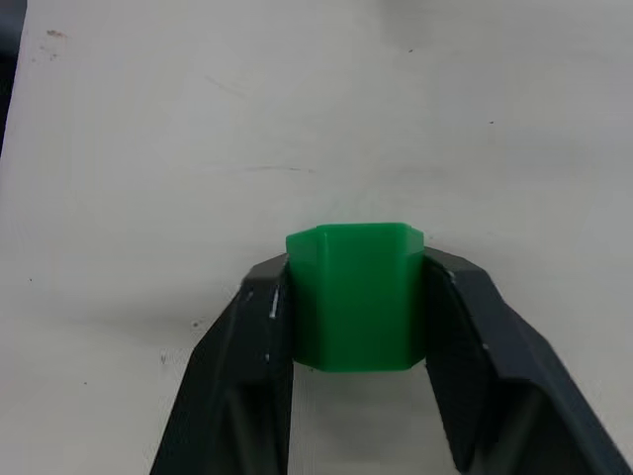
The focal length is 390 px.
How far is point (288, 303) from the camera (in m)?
0.081
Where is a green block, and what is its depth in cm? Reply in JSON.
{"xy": [357, 272], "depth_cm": 7.8}
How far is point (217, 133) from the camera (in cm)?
10.8
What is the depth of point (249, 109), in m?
0.110
